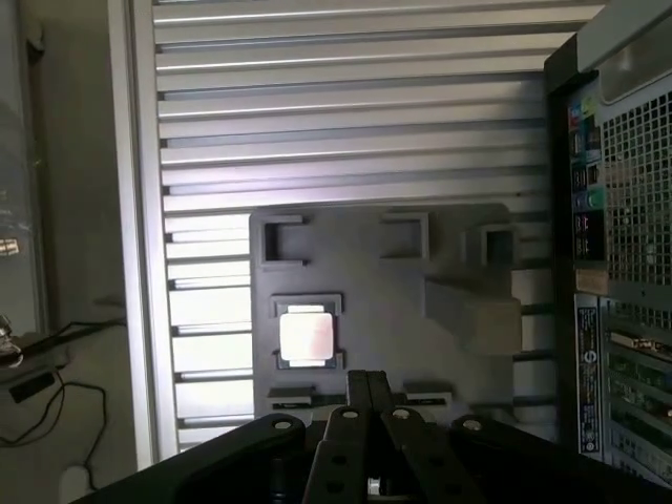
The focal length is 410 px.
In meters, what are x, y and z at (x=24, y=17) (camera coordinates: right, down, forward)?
(-0.841, -0.648, 1.108)

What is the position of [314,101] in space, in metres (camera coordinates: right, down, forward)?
(-0.017, -0.129, 0.341)

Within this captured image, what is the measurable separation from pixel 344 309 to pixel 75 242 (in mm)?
1105

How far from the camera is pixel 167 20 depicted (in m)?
0.341

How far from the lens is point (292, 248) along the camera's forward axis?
1.103ft

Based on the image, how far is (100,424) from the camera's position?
3.855ft

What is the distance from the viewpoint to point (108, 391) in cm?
117.4

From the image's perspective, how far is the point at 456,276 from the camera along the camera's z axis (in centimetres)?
33.7

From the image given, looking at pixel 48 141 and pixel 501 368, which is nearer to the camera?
pixel 501 368

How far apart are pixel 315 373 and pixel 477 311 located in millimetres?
166

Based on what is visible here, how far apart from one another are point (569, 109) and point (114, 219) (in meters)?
1.156

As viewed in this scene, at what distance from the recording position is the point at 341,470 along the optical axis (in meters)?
0.079

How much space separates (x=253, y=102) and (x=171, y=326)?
0.199 meters

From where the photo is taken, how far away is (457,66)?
0.340 meters

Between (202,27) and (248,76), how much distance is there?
5.6cm

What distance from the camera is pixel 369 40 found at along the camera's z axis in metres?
0.341

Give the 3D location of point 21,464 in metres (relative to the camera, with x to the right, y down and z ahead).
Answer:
(-0.907, 0.601, 1.182)

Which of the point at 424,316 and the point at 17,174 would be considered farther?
the point at 17,174

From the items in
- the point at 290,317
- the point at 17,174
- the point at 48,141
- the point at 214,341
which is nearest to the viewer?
the point at 290,317

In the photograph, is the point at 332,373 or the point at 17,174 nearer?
the point at 332,373

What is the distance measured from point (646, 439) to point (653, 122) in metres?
0.211

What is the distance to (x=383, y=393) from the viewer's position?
0.126 m

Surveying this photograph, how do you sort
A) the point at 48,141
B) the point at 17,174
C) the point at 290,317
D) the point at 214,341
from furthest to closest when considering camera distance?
the point at 48,141 → the point at 17,174 → the point at 214,341 → the point at 290,317
